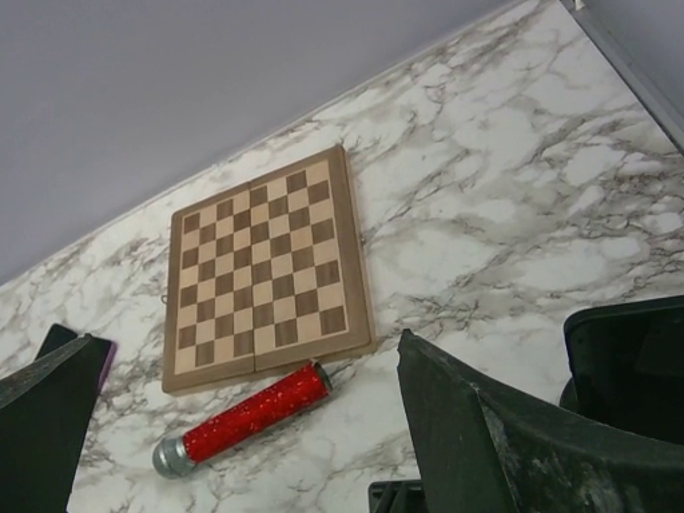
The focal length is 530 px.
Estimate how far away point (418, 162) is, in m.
0.659
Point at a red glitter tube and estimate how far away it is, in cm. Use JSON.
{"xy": [177, 456], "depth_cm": 60.5}
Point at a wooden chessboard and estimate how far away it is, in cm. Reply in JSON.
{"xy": [266, 295], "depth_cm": 66.1}
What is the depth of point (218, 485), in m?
0.613
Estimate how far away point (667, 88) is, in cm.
54.5
